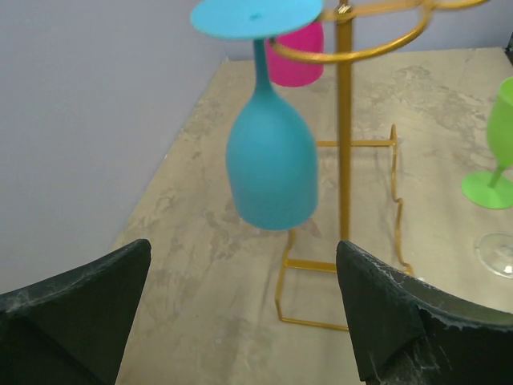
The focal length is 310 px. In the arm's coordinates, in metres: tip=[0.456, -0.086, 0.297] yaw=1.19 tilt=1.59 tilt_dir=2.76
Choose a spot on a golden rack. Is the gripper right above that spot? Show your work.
Golden rack: at (345, 14)
Going straight down, the gripper lands at: (304, 383)
Gap right in the image: about 0.068 m
Gap up in the image: about 0.102 m
Image right, in the arm's axes = (cos(yaw), sin(yaw)) = (cos(1.19), sin(1.19)) = (0.372, 0.928)
Image up, in the arm's axes = (-sin(yaw), cos(yaw)) = (-0.928, 0.372)
Move = gap right * image right + gap up * image up = 0.068 * (0.372, 0.928) + 0.102 * (-0.928, 0.372) = (-0.069, 0.101) m
Goal = tip + move = (0.456, -0.086) + (-0.069, 0.101) = (0.387, 0.015) m
Length of the move = sqrt((-0.069)^2 + 0.101^2) = 0.122 m
Lined up (within 0.02 m)? 0.122 >= 0.02, so no
